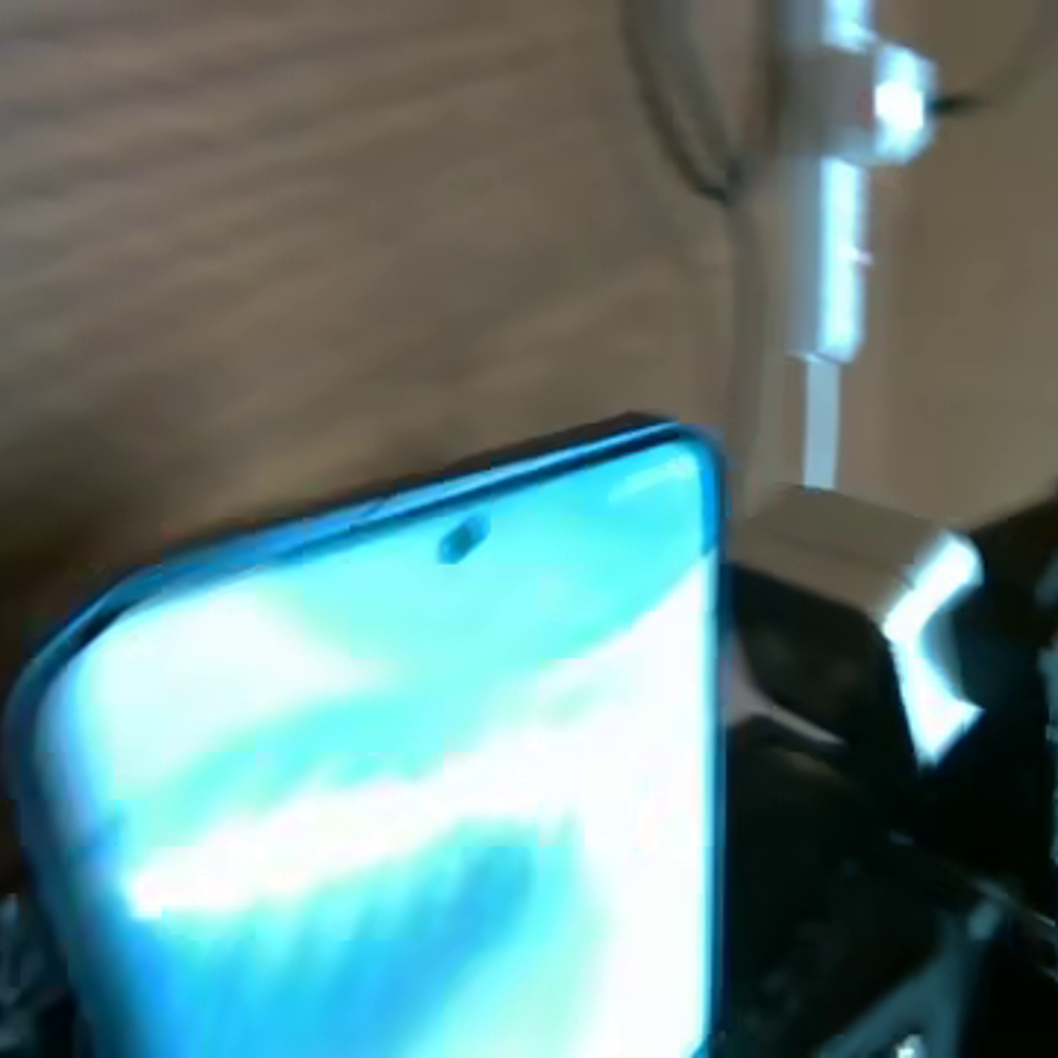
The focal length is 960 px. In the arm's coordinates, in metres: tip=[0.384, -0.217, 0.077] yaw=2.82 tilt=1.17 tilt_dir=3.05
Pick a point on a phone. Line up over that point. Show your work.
Phone: at (368, 733)
Going straight down, the gripper lands at: (23, 708)
Gap right in the picture ≈ -0.014 m (measured in the arm's xy plane; from this camera angle, the point appears right of the landing spot)
Gap up in the picture ≈ 0.017 m (measured in the arm's xy plane; from this camera angle, the point appears below the landing spot)
Picture right, in the arm's axes = (cos(yaw), sin(yaw)) = (cos(2.82), sin(2.82)) = (-0.949, 0.316)
Picture up, in the arm's axes = (-sin(yaw), cos(yaw)) = (-0.316, -0.949)
Move = gap right × picture right + gap up × picture up = -0.014 × (-0.949, 0.316) + 0.017 × (-0.316, -0.949) = (0.008, -0.021) m
Target = tip + move = (0.384, -0.217) + (0.008, -0.021) = (0.392, -0.238) m
Distance to move = √(0.008² + (-0.021)²) = 0.022 m
Lined up to begin with (within 0.02 m)? 0.022 ≥ 0.02, so no
